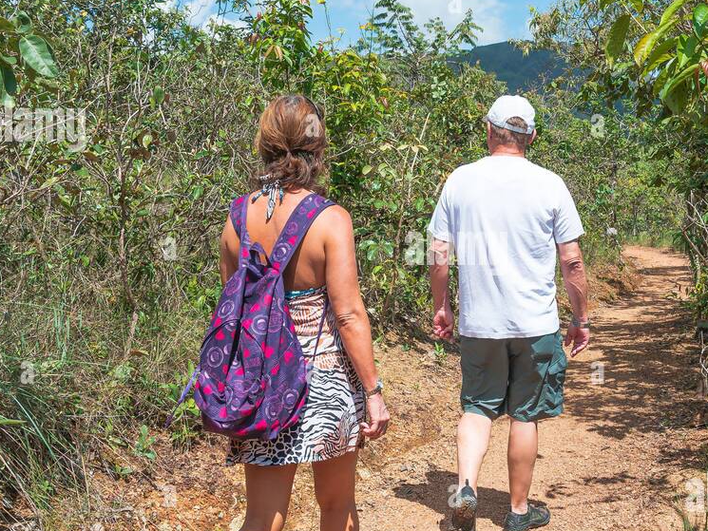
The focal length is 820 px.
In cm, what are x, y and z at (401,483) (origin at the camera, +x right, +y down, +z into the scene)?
(26, 119, 445)

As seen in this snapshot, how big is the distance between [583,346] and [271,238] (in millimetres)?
1677

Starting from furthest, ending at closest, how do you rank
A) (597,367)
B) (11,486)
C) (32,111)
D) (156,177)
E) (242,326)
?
(597,367) → (156,177) → (32,111) → (11,486) → (242,326)

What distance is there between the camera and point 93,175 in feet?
15.3

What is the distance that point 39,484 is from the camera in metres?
3.40

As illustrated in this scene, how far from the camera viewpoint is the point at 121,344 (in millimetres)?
4323

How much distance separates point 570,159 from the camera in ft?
37.5

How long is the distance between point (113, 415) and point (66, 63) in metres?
2.65

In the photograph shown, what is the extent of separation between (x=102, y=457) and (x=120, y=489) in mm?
173

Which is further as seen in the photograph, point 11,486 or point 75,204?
point 75,204

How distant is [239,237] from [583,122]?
1041cm

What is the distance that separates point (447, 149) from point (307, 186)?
5.28m

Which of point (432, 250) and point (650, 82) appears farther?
point (650, 82)

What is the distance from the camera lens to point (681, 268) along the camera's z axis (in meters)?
12.6

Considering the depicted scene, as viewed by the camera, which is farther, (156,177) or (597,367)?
(597,367)

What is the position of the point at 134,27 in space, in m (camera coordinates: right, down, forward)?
(-1.32, -1.45, 5.27)

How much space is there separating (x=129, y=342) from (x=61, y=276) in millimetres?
522

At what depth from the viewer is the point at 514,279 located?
3438 millimetres

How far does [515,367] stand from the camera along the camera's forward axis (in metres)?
3.58

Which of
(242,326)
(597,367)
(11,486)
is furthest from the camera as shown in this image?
(597,367)

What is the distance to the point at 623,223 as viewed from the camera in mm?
13743

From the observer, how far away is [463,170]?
358 cm

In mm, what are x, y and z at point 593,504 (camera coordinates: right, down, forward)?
(1202, 1206, 3990)
